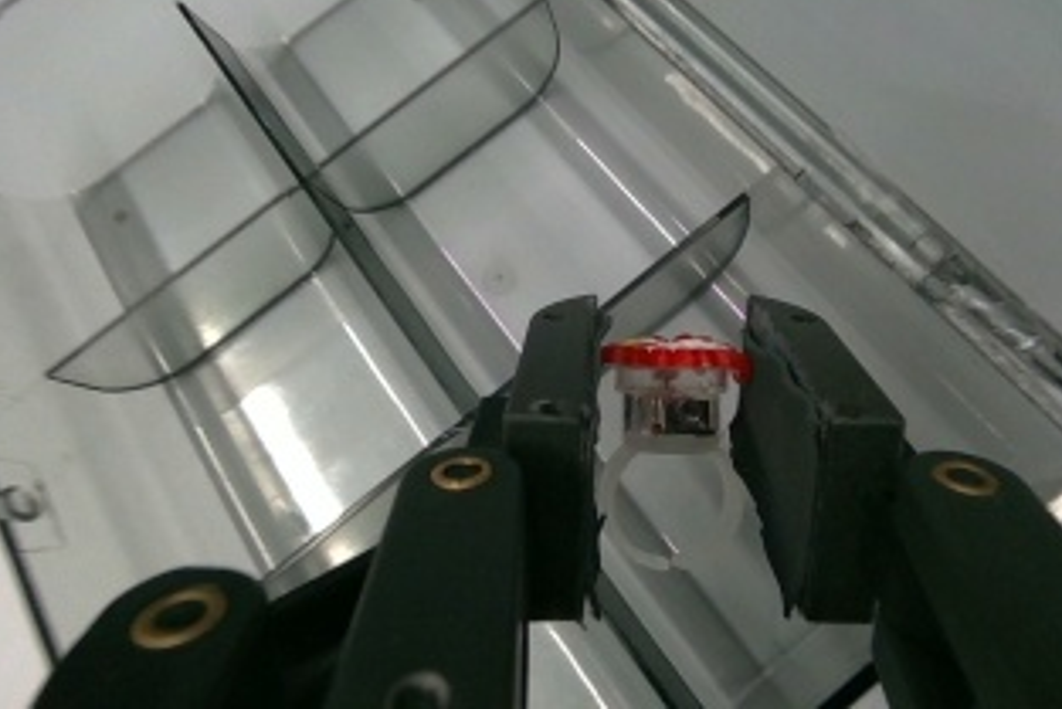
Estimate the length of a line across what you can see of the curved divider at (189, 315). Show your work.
Actual size ≈ 5.6 cm
Endpoints: (93, 388), (321, 217)
Size in pixels = √((321 - 93)² + (388 - 217)²) = 285 px
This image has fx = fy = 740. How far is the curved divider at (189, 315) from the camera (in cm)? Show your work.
Depth = focal length × actual size / size in pixels = 740 × 5.6 / 285 = 14.5 cm
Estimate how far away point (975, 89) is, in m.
0.148
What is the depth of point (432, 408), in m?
0.146
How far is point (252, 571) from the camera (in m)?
0.144
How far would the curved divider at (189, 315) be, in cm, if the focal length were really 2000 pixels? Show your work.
Depth = focal length × actual size / size in pixels = 2000 × 5.6 / 285 = 39.3 cm
